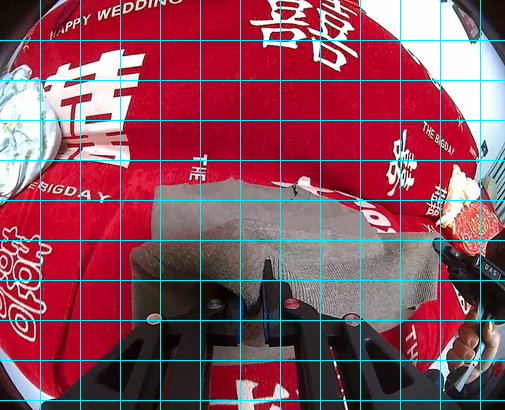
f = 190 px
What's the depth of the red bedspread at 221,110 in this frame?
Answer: Its depth is about 332 mm.
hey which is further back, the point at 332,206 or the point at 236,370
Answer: the point at 332,206
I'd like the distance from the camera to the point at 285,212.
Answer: 350 mm.
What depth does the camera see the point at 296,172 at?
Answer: Looks like 448 mm.
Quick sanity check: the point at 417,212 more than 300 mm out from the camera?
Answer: Yep
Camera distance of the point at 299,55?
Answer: Estimated at 293 mm.
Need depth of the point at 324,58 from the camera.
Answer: Approximately 297 mm.
